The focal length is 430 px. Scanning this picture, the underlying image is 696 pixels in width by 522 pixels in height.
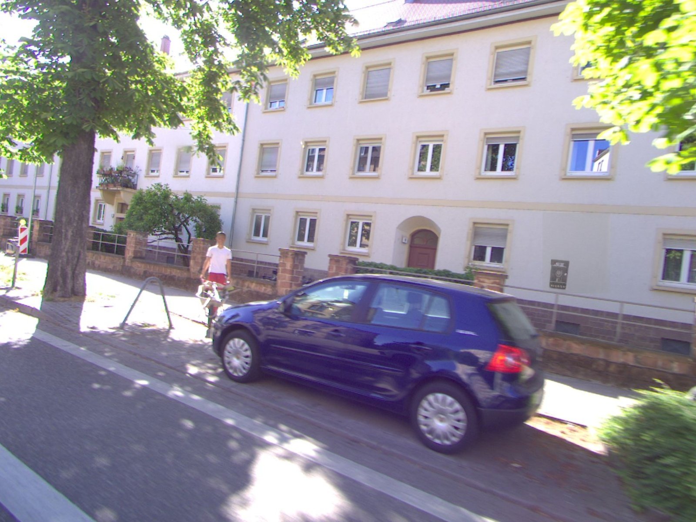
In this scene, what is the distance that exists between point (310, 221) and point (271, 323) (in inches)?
563

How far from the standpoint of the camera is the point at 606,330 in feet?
40.3

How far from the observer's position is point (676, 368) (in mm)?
6633

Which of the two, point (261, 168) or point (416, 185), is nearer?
point (416, 185)

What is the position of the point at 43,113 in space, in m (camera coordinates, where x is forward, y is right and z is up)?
(8.01, -5.47, 2.55)

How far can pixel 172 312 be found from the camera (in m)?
9.06

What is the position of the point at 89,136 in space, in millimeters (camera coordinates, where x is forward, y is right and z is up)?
(8838, -5143, 2388)

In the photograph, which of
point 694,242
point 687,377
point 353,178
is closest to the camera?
point 687,377

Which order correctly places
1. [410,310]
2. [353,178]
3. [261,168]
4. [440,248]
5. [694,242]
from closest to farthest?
1. [410,310]
2. [694,242]
3. [440,248]
4. [353,178]
5. [261,168]

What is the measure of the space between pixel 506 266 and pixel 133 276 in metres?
12.6

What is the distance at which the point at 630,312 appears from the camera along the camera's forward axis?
12.0 m

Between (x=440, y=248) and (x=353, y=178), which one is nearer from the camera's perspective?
(x=440, y=248)

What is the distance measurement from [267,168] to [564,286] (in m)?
13.9

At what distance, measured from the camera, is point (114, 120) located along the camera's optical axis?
8.71m

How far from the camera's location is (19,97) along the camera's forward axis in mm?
8805

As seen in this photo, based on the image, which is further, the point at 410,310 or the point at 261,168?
the point at 261,168

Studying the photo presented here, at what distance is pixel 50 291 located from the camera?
8.64 meters

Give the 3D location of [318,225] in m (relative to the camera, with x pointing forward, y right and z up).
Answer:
(18.41, -1.26, 1.47)

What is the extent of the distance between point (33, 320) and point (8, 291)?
2.45m

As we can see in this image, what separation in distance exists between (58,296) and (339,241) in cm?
1074

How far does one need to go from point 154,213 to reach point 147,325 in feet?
37.1

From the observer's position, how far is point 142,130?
10.5 metres

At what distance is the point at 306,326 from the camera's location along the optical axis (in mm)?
4603
